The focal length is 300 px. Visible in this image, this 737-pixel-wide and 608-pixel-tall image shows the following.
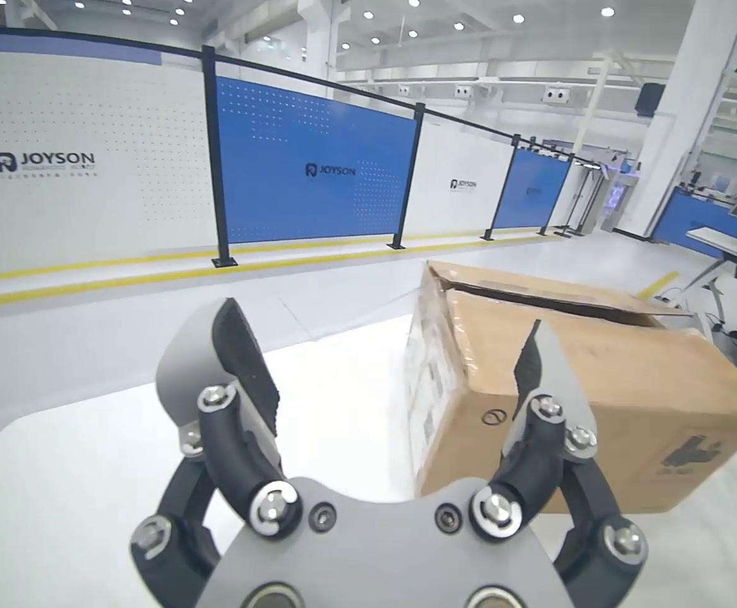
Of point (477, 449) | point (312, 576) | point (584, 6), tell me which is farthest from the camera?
point (584, 6)

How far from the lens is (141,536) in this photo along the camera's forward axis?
0.213 ft

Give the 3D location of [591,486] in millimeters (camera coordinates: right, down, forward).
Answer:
(56, 46, 69)

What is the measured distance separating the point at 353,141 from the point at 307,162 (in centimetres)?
37.3

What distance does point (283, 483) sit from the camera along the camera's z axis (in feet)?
0.199

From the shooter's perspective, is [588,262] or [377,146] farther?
[588,262]

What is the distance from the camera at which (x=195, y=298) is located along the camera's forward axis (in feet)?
5.514

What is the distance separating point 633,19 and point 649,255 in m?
3.562

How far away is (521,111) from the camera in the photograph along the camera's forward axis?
17.026 ft

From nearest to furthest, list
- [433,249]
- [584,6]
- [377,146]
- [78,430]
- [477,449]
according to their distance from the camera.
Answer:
[477,449], [78,430], [377,146], [433,249], [584,6]

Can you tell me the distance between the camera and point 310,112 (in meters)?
1.918

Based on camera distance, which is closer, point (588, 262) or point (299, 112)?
point (299, 112)

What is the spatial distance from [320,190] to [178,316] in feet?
4.209

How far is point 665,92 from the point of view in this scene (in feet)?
11.889

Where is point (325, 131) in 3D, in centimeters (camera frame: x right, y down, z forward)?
(-28.8, -115.9, 202.0)

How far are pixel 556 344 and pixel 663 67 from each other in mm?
6791

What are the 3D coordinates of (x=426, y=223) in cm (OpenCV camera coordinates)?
(57.8, -80.3, 297.3)

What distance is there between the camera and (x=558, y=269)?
3.017 m

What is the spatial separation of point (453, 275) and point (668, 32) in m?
6.502

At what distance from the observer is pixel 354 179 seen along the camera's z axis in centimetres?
230.2

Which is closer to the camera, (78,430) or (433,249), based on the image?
(78,430)

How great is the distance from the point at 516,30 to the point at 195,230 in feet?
20.865

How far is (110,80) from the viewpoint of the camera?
139.4 centimetres
